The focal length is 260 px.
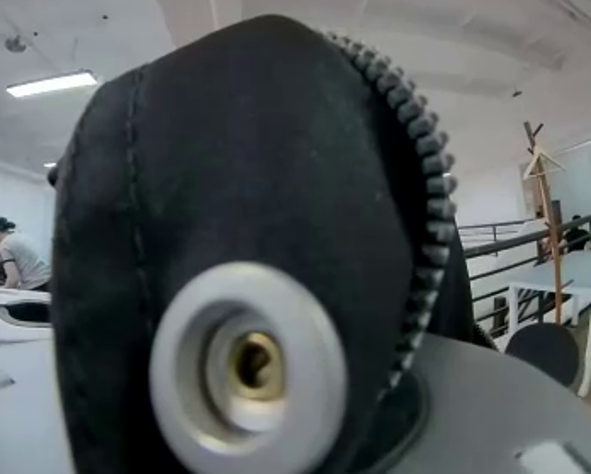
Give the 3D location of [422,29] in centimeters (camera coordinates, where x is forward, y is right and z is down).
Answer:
(254.9, 178.6, -254.4)

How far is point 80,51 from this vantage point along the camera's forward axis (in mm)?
2053

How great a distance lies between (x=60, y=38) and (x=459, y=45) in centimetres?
552.2

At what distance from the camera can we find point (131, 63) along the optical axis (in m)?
2.572

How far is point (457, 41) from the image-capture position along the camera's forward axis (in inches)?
108.88

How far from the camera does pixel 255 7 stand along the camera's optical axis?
1948 mm

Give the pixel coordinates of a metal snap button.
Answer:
(250, 371)

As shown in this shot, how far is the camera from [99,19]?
1.662m

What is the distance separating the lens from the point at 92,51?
2126 mm

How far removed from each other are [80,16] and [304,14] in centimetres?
260.6

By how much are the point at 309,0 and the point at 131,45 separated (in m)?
2.318

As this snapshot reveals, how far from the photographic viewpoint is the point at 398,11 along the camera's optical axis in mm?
2198

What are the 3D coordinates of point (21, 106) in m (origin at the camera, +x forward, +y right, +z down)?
(2.640, -4.953, -2.083)

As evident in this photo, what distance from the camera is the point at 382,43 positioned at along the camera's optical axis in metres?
2.806
